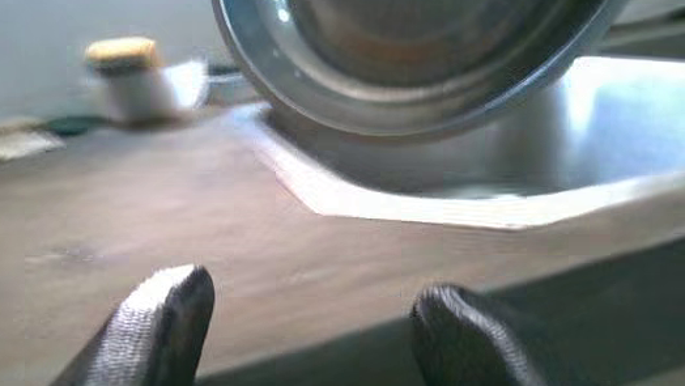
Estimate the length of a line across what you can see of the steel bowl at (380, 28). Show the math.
Real size ≈ 19.0 cm
Endpoints: (221, 28), (607, 28)
Apparent size = 607 - 221 = 386 px
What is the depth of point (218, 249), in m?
0.294
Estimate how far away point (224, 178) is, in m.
0.431
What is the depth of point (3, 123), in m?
0.668
